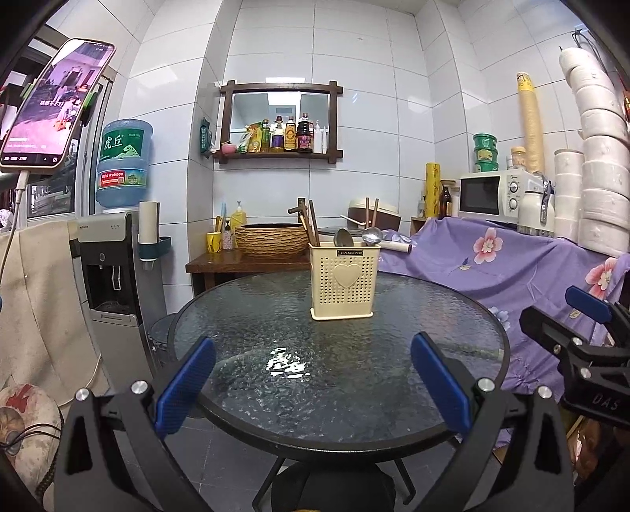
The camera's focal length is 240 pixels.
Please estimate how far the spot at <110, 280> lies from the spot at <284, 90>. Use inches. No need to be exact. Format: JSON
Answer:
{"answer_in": 57}
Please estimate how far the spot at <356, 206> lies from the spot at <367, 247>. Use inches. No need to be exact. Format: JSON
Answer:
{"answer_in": 34}
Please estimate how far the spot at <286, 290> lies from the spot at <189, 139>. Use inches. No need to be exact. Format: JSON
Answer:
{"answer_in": 34}
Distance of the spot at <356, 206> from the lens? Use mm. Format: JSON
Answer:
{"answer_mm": 1293}
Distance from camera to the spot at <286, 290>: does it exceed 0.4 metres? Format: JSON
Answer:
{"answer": true}
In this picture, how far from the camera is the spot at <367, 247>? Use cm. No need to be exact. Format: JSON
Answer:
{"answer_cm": 48}
